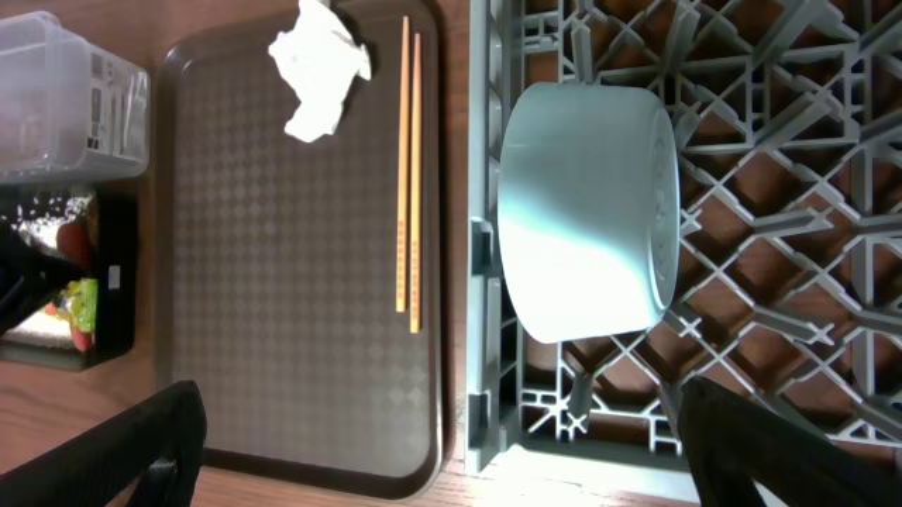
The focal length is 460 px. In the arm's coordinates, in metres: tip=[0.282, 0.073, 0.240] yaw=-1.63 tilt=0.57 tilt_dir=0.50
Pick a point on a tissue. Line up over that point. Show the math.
Tissue: at (317, 55)
Going straight down, the gripper lands at: (560, 316)
Gap right in the picture ≈ -0.194 m
Gap up in the picture ≈ 0.212 m
Picture right, in the arm's axes = (cos(yaw), sin(yaw)) = (cos(-1.63), sin(-1.63)) = (-0.059, -0.998)
Picture up, in the arm's axes = (-sin(yaw), cos(yaw)) = (0.998, -0.059)
Move = gap right · picture right + gap up · picture up = -0.194 · (-0.059, -0.998) + 0.212 · (0.998, -0.059) = (0.223, 0.181) m
New position = tip + move = (0.282, 0.073) + (0.223, 0.181) = (0.505, 0.254) m
Length of the move = √(0.223² + 0.181²) = 0.287 m
Already lined up (within 0.02 m)? 0.287 ≥ 0.02, so no
